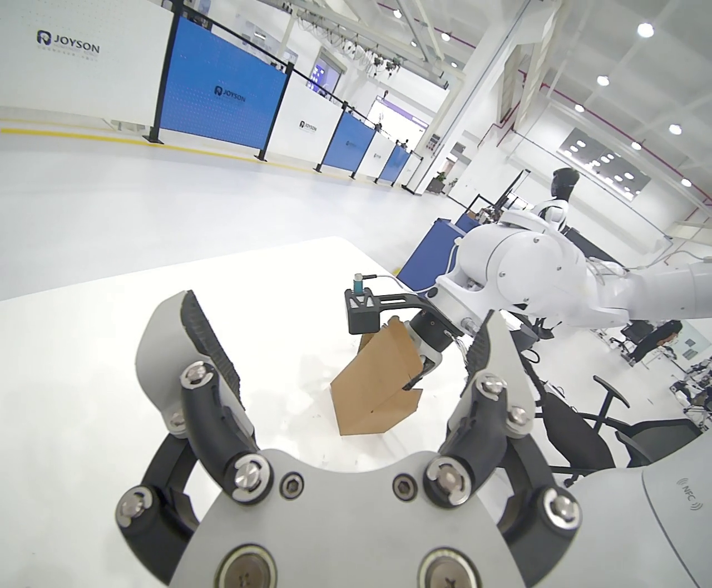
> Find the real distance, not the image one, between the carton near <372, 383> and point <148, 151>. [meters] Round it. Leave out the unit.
2.85
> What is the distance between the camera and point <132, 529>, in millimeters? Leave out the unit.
57
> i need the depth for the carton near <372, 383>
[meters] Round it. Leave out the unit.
0.33
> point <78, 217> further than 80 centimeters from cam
Yes.
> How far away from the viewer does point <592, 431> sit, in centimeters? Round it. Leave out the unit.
132
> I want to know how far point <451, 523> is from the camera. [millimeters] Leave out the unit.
53
